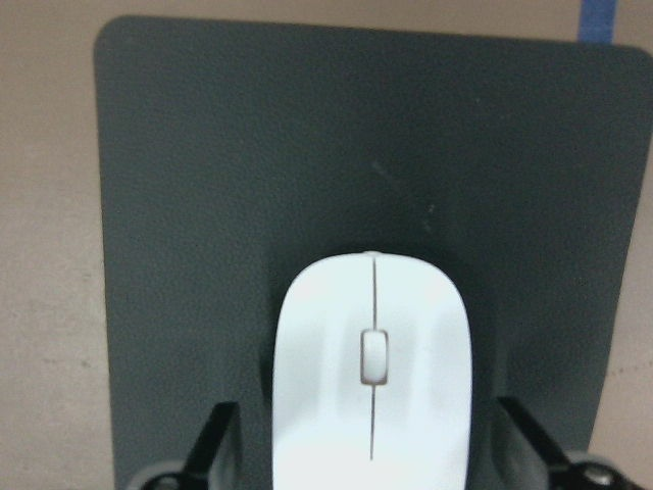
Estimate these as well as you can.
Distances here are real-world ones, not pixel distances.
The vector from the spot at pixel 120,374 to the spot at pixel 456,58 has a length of 6.0 inches.
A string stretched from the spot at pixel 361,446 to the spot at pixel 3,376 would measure 5.0 inches.
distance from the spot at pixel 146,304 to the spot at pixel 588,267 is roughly 5.8 inches
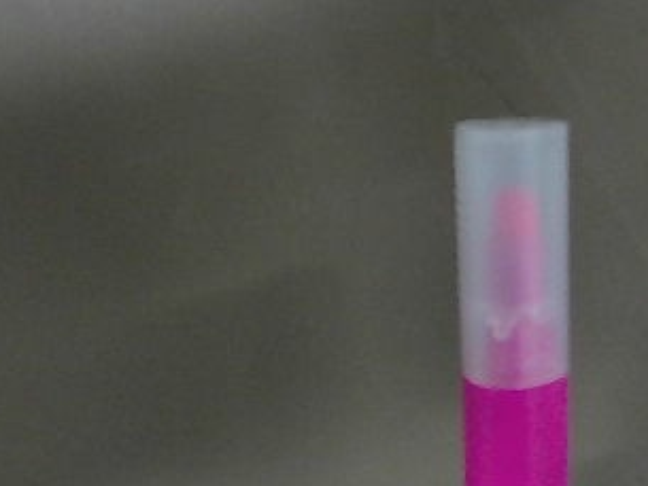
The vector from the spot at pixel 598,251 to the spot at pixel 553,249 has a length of 2.6 inches.
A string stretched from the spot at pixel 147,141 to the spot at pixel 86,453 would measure 2.8 inches.
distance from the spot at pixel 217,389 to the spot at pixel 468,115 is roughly 3.2 inches
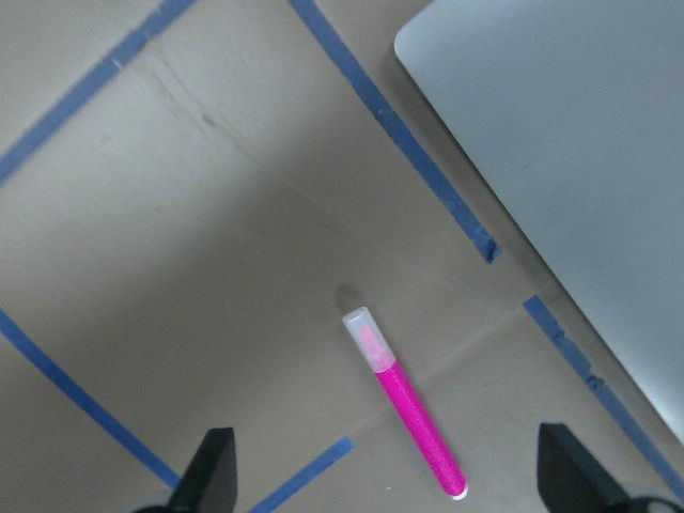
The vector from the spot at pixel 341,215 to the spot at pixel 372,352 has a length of 3.1 inches.
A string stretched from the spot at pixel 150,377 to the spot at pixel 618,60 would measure 12.1 inches.
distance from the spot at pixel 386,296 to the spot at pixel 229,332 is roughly 3.7 inches
